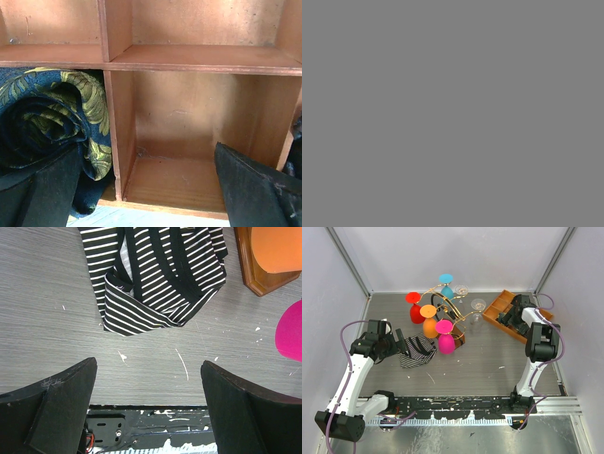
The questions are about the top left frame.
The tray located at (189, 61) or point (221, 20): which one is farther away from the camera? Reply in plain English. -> That's point (221, 20).
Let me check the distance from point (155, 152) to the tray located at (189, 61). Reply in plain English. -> Best guess: 87 millimetres.
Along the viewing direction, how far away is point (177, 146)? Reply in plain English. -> Roughly 166 millimetres from the viewpoint.
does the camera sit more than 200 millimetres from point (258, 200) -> No.
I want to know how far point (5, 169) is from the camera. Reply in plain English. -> Looks like 116 millimetres.
